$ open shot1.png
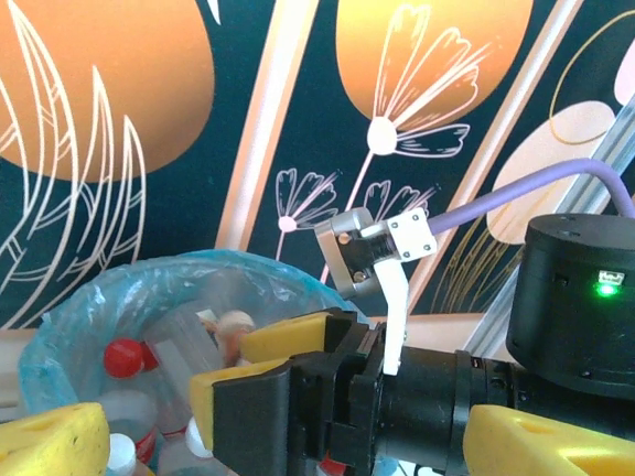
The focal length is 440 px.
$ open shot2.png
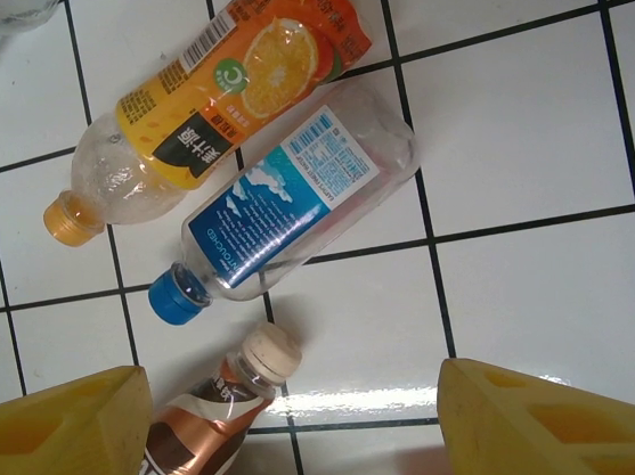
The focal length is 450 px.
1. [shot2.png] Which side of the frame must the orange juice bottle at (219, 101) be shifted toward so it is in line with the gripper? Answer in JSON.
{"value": "right"}
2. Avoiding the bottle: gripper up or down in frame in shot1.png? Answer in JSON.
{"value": "up"}
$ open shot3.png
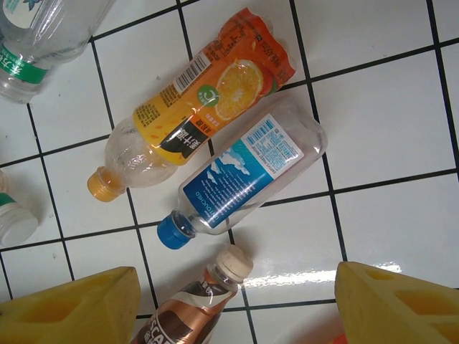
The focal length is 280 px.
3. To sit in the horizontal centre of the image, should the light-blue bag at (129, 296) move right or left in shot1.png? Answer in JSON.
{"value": "right"}
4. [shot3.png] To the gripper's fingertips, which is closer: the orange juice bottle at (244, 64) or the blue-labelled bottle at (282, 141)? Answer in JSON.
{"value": "blue-labelled bottle"}
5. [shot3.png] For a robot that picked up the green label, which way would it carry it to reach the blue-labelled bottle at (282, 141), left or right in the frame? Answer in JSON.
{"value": "right"}
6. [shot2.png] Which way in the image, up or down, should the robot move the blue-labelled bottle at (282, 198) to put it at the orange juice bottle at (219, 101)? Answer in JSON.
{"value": "up"}
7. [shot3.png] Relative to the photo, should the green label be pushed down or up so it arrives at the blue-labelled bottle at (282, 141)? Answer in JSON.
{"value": "down"}
